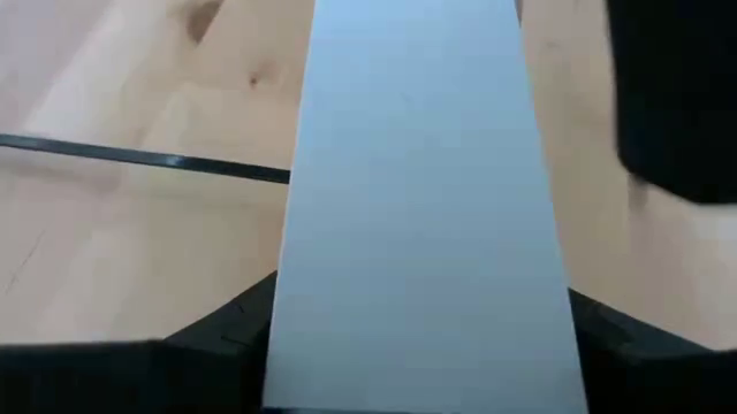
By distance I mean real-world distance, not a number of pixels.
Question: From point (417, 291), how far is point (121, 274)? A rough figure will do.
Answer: roughly 5 in

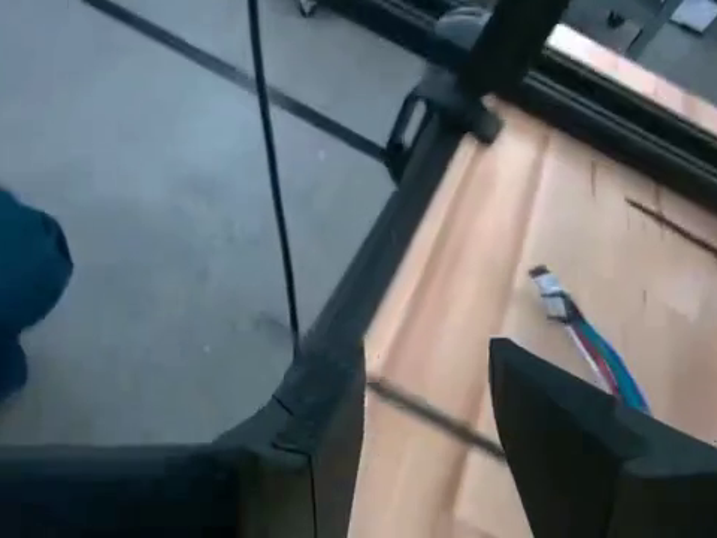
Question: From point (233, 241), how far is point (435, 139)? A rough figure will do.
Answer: roughly 34 in

